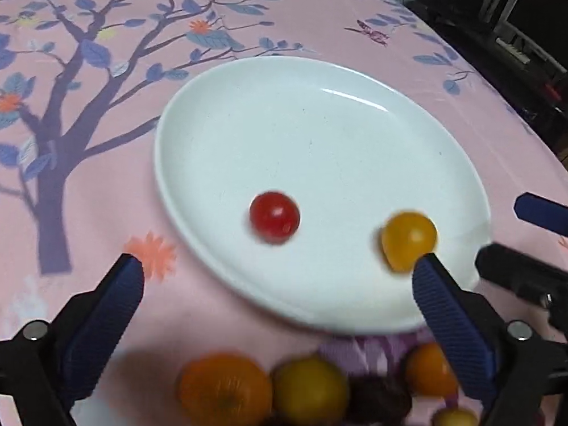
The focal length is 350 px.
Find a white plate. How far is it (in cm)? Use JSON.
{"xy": [322, 108], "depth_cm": 32.0}
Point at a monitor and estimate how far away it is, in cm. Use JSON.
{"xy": [555, 23], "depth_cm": 98.6}
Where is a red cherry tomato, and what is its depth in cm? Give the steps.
Location: (275, 217)
Endpoints: (274, 191), (274, 244)
Span in pixels = 244 - 191 = 53 px
Actual span ~ 3.1 cm
Depth = focal length * actual span / span in pixels = 350 * 3.1 / 53 = 20.5 cm
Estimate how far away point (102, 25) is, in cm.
34.5
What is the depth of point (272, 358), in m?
0.17
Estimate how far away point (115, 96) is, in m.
0.28
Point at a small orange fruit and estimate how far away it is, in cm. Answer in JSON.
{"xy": [409, 242], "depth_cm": 19.9}
